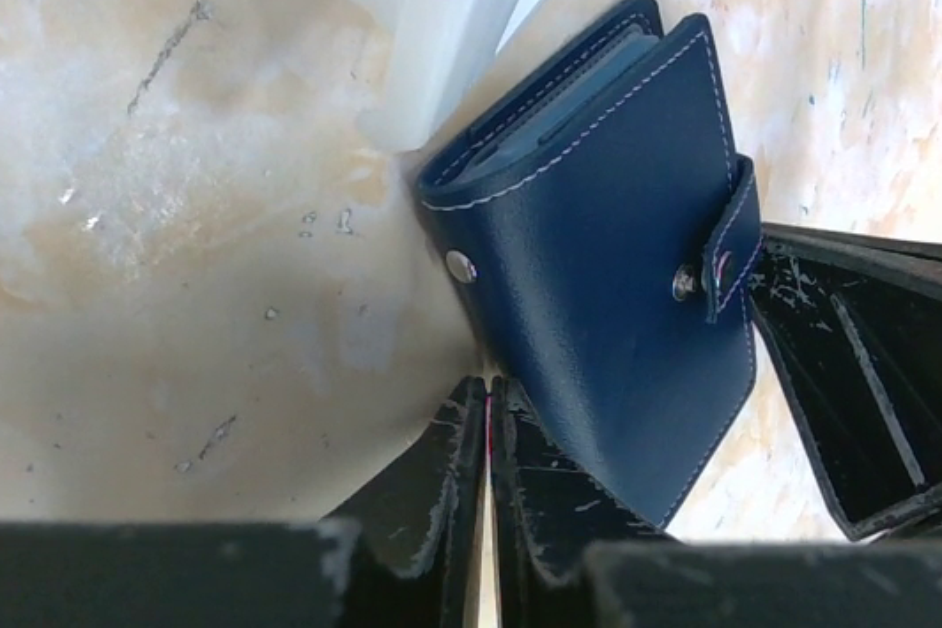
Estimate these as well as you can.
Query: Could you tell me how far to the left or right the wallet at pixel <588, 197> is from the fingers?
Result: 19mm to the right.
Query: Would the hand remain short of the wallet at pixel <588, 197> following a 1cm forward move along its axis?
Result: Yes.
